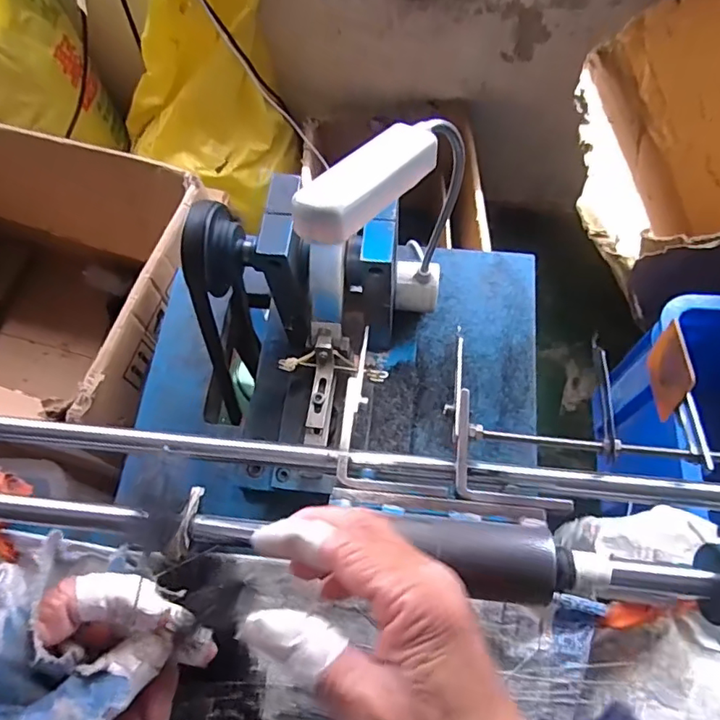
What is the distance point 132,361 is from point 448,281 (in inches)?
12.69

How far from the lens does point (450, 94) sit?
1.00 metres

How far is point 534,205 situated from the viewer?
4.016ft

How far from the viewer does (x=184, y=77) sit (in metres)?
0.95

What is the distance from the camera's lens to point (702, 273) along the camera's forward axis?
697 millimetres

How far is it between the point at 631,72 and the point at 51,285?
94.6cm

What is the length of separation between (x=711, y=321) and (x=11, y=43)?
1063 millimetres

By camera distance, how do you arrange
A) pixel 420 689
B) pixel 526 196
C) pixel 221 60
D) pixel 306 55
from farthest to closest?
pixel 526 196 > pixel 306 55 > pixel 221 60 > pixel 420 689

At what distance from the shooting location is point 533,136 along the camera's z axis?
111.0cm

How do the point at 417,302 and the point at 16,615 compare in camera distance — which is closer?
the point at 16,615

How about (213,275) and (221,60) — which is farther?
(221,60)

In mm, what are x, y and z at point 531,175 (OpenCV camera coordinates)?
(366, -394, 1184)

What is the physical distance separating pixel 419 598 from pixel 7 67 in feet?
3.47

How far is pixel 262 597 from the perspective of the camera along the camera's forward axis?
1.286 ft

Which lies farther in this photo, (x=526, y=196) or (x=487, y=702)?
(x=526, y=196)

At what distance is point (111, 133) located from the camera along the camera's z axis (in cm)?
112.7

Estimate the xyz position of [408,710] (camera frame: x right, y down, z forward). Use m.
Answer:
(0.016, 0.116, 0.183)

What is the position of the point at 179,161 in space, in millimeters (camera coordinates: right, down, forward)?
(-344, -377, 1055)

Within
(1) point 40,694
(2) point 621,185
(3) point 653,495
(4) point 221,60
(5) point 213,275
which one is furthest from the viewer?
(4) point 221,60

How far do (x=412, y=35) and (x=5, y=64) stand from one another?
65.7cm

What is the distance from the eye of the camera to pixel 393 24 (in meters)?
0.92

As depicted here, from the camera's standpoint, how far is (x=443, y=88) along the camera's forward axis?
3.273ft

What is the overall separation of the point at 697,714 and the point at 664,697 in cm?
2.2
